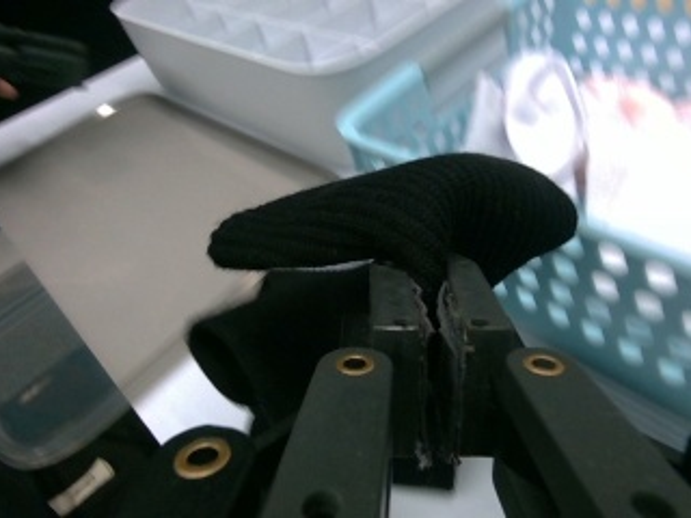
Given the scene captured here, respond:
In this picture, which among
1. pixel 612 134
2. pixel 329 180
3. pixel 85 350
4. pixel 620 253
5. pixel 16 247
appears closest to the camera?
pixel 620 253

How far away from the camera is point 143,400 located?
23.7 cm

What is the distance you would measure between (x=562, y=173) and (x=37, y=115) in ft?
1.68

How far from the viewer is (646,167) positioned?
226 millimetres

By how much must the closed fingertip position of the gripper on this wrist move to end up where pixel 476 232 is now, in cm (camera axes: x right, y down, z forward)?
(1.8, -1.6, 1.1)

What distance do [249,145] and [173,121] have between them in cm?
10.0

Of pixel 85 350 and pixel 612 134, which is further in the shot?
pixel 85 350

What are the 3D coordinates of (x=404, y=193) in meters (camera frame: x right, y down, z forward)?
(0.014, -0.016, 0.111)

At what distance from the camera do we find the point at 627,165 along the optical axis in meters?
0.23

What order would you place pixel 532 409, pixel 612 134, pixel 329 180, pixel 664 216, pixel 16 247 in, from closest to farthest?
pixel 532 409
pixel 664 216
pixel 612 134
pixel 329 180
pixel 16 247

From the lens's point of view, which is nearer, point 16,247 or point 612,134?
point 612,134

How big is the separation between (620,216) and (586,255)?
8.6 cm

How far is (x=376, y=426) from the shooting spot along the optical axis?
5.8 centimetres

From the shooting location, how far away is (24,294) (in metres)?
0.31

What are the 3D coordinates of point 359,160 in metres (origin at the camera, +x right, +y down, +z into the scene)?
(0.007, -0.046, 0.220)

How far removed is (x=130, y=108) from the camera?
1.524 feet

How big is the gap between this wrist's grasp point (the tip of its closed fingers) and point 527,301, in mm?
108

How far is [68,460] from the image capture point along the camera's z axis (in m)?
0.22

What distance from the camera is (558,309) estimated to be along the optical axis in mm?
187

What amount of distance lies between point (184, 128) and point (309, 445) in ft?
1.34

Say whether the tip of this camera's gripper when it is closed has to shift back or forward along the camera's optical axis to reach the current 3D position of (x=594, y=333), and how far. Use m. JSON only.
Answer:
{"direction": "forward", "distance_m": 0.069}

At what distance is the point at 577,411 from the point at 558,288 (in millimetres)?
131

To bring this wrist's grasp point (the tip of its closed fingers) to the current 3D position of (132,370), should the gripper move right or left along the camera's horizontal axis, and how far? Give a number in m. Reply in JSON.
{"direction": "left", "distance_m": 0.128}

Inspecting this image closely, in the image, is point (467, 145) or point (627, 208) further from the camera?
point (467, 145)

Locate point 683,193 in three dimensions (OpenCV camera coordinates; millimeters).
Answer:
(164, -32, 216)

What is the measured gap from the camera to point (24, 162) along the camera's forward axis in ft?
1.42

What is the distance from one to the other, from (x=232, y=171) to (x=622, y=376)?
28.7 centimetres
